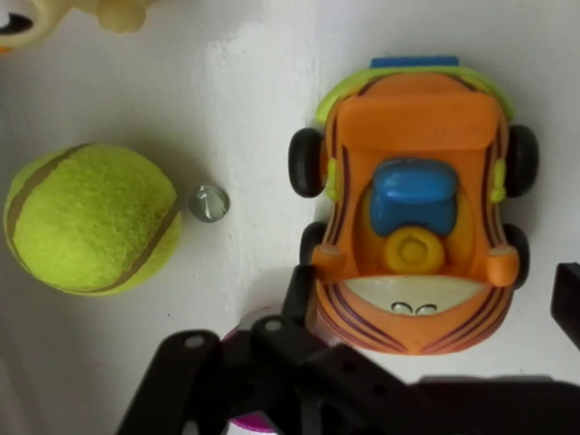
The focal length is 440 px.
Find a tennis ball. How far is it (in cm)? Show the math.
Pixel: (92, 220)
Edge pixels: (91, 145), (91, 296)
Size in pixels = 296 - 145 = 151 px
Real size ~ 6.0 cm
Distance from the camera = focal length * real size / size in pixels = 440 * 6.0 / 151 = 17.5 cm
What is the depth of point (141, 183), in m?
0.175
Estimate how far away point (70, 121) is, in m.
0.206
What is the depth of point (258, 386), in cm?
11.5
